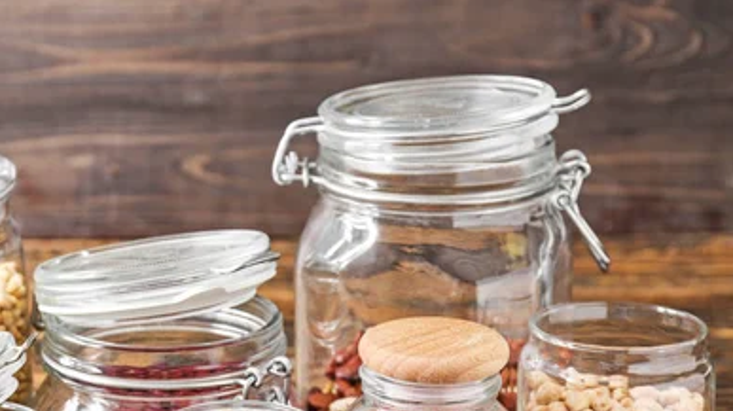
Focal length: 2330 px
Q1. Quick check: width of the glass jar at (x=429, y=216)?
a: 580 mm b: 359 mm c: 138 mm d: 223 mm
A1. c

Q2. Please tell me the depth of the glass jar at (x=429, y=216) as seen from the camera.
a: 1030 mm b: 662 mm
A2. a

Q3. How far does the jar of kidney bean at (x=152, y=357) lie from the point of view of this shot?
a: 293 mm b: 440 mm c: 995 mm d: 662 mm
A3. c

